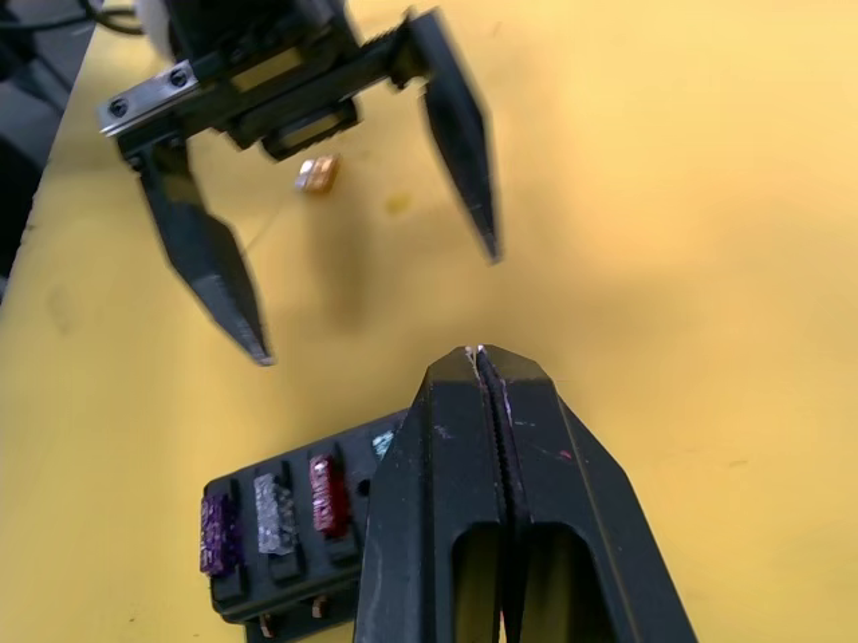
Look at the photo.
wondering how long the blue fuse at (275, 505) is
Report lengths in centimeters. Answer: 2.0 cm
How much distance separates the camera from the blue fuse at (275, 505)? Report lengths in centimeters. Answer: 13.0 cm
